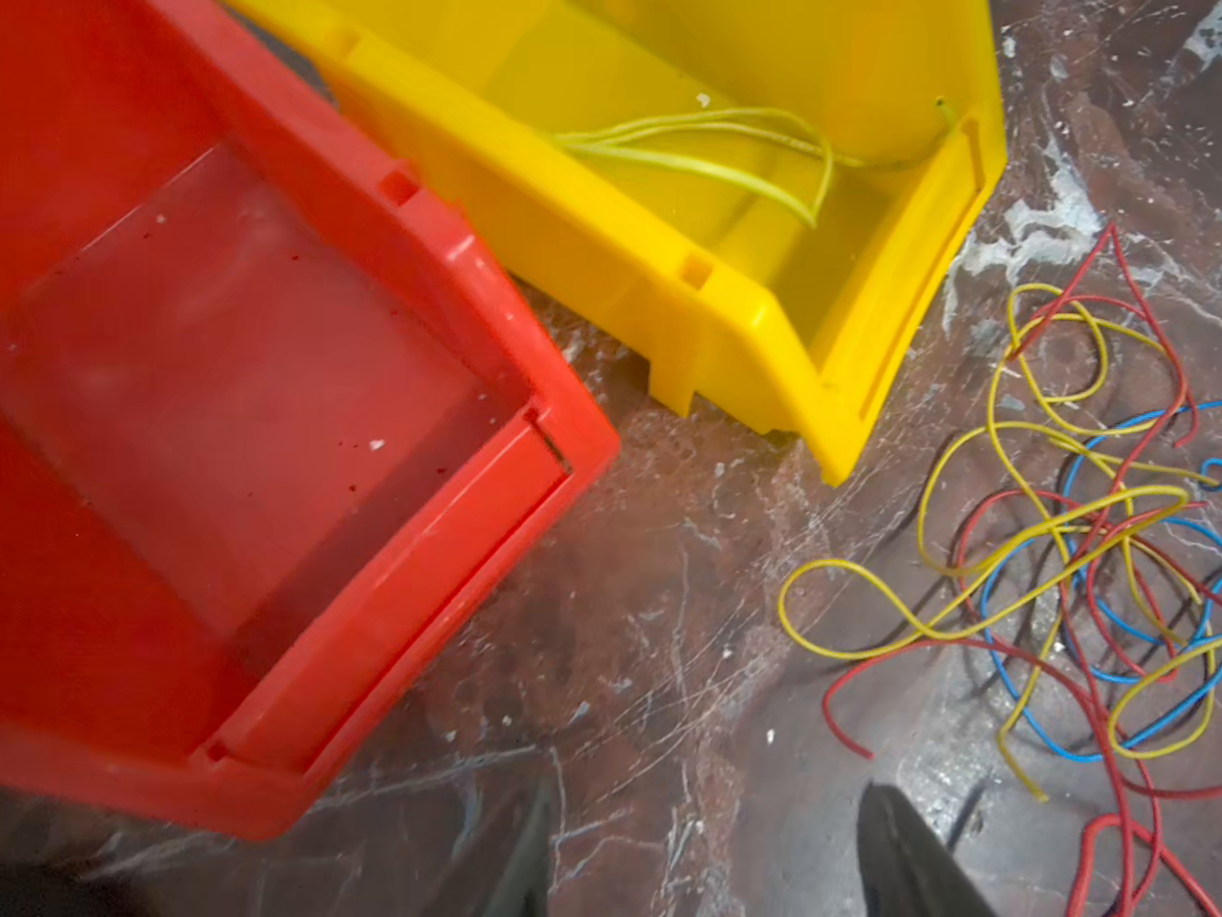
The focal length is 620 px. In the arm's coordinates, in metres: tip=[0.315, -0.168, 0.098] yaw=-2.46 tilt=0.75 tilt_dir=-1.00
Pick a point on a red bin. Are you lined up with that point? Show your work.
Red bin: pixel (213, 421)
Going straight down, the gripper lands at: (672, 742)
Offset right in the picture: about -0.138 m
Offset up in the picture: about 0.087 m
Picture right, in the arm's axes = (cos(yaw), sin(yaw)) = (cos(-2.46), sin(-2.46)) = (-0.777, -0.630)
Picture up, in the arm's axes = (-sin(yaw), cos(yaw)) = (0.630, -0.777)
Move = offset right * picture right + offset up * picture up = -0.138 * (-0.777, -0.630) + 0.087 * (0.630, -0.777) = (0.162, 0.019) m
Goal = tip + move = (0.315, -0.168) + (0.162, 0.019) = (0.477, -0.149) m
Distance to move = sqrt(0.162^2 + 0.019^2) = 0.163 m
Lined up (within 0.02 m)? 0.163 >= 0.02, so no
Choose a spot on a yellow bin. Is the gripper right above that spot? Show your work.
Yellow bin: pixel (482, 40)
Going straight down, the gripper lands at: (672, 742)
Offset right in the picture: about -0.068 m
Offset up in the picture: about 0.211 m
Picture right, in the arm's axes = (cos(yaw), sin(yaw)) = (cos(-2.46), sin(-2.46)) = (-0.777, -0.630)
Picture up, in the arm's axes = (-sin(yaw), cos(yaw)) = (0.630, -0.777)
Move = offset right * picture right + offset up * picture up = -0.068 * (-0.777, -0.630) + 0.211 * (0.630, -0.777) = (0.186, -0.121) m
Goal = tip + move = (0.315, -0.168) + (0.186, -0.121) = (0.501, -0.289) m
Distance to move = sqrt(0.186^2 + (-0.121)^2) = 0.222 m
Lined up (within 0.02 m)? 0.222 >= 0.02, so no
